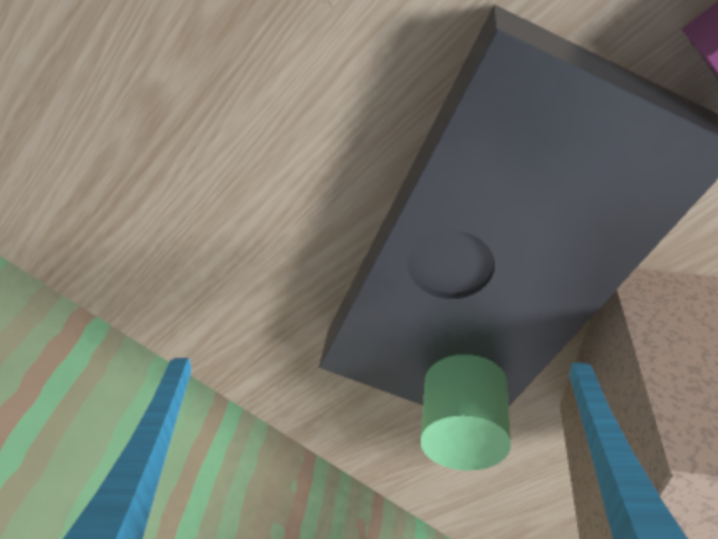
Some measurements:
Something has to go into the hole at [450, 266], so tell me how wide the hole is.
3 cm

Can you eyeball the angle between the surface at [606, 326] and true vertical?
0 degrees

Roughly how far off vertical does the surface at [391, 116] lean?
90 degrees

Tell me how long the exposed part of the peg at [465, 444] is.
3 cm

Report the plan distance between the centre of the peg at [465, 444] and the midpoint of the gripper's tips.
7 cm

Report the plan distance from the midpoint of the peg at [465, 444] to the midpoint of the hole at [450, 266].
6 cm

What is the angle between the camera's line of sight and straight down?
39 degrees

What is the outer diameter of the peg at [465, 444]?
3 cm

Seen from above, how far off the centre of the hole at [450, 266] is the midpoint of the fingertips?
2 cm

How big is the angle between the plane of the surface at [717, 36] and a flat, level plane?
89 degrees

